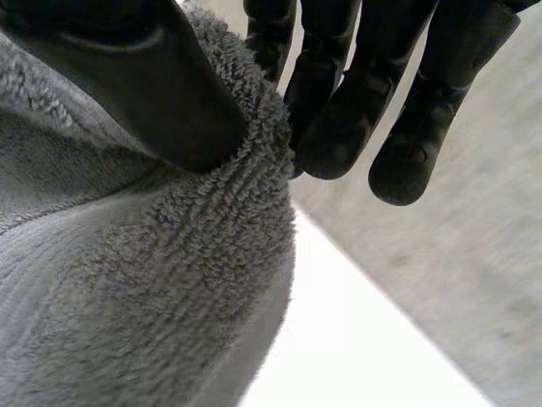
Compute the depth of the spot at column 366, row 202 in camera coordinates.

In camera coordinates, the spot at column 366, row 202 has a depth of 72.5 centimeters.

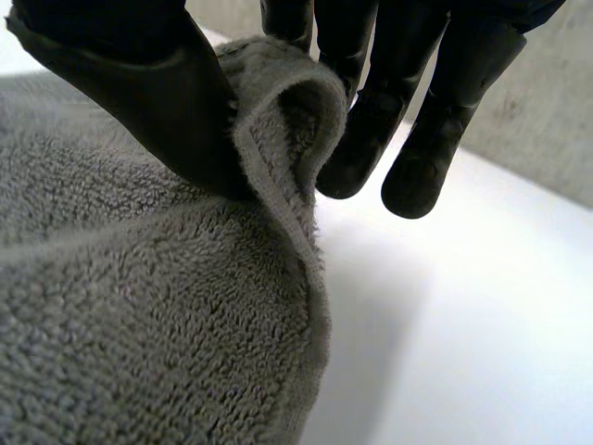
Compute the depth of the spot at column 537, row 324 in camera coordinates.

In camera coordinates, the spot at column 537, row 324 has a depth of 22.7 centimeters.

